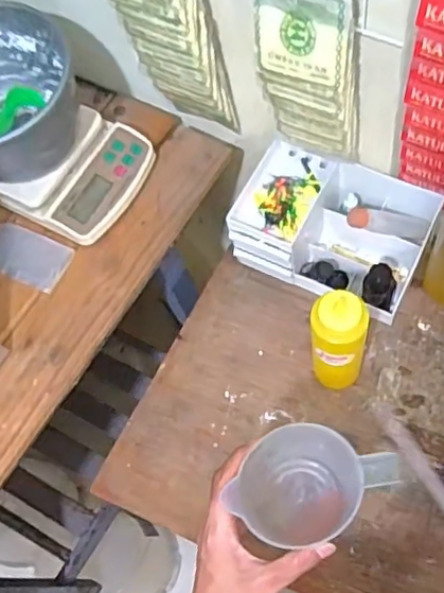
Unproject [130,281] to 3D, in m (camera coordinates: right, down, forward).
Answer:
(-0.105, -0.014, 0.776)

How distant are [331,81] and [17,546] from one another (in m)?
1.30

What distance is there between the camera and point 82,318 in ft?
2.49

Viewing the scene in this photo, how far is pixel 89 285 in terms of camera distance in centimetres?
77.1

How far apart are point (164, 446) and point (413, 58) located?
1.647ft

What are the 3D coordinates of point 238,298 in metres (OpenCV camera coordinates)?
(0.026, 0.006, 0.828)

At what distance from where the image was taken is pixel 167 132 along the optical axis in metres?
0.87

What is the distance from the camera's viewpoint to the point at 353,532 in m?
0.69

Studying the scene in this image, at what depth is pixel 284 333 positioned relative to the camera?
2.616 feet

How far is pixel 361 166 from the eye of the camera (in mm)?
786

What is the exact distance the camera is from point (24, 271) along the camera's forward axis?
794 millimetres

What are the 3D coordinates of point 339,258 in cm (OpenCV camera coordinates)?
(15.8, -4.8, 80.8)

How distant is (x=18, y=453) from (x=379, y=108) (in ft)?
1.85

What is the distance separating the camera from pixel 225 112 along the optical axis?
2.676 feet

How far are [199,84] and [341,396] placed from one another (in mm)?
408

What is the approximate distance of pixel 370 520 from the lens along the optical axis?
2.247 feet
